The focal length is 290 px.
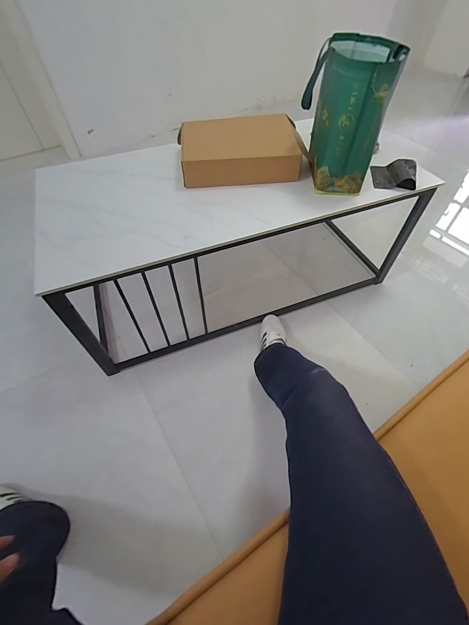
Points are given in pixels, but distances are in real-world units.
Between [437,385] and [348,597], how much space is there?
435 mm

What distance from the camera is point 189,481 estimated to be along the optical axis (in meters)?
0.805

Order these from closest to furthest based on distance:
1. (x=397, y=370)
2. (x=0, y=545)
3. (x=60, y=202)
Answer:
(x=0, y=545) → (x=60, y=202) → (x=397, y=370)

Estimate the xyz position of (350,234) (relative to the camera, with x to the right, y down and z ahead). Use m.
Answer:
(0.557, -0.374, 1.397)

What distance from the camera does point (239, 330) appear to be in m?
1.072

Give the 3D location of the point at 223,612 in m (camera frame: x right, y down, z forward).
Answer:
(-0.016, 0.434, 0.420)

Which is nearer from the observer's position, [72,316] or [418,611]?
[418,611]

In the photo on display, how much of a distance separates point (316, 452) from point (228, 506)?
0.438 metres

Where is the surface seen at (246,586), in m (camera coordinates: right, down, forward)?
(0.018, 0.412, 0.437)

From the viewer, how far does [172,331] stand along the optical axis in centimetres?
94.7

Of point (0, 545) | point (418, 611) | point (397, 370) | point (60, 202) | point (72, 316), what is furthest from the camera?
point (397, 370)

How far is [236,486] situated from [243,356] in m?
0.404

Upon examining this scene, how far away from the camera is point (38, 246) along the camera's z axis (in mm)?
704

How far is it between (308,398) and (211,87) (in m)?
2.454

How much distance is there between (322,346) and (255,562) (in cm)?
73.8

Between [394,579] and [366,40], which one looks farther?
[366,40]

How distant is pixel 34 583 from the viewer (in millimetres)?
493

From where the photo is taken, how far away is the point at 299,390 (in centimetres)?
55.1

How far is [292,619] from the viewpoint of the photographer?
1.168 ft

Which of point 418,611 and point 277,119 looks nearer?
point 418,611

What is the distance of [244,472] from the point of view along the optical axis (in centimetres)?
83.7

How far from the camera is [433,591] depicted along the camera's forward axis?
1.085ft

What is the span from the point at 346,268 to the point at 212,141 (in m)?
0.713
